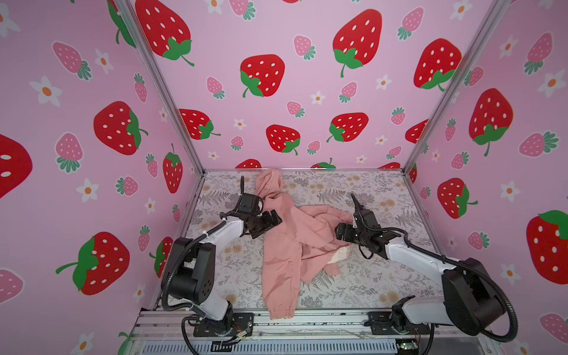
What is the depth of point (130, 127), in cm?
73.6
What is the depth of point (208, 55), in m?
0.821
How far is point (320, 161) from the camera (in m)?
1.239
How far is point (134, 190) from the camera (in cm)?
75.6
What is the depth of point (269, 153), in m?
1.170
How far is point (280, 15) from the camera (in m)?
0.736
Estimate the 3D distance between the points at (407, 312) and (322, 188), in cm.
67.0
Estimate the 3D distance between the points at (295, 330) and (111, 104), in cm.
94.1
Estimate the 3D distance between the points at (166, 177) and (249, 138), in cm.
42.9
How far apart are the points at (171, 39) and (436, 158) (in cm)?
121.2
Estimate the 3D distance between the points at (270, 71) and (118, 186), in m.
0.681
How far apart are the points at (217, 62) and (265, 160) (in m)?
0.530
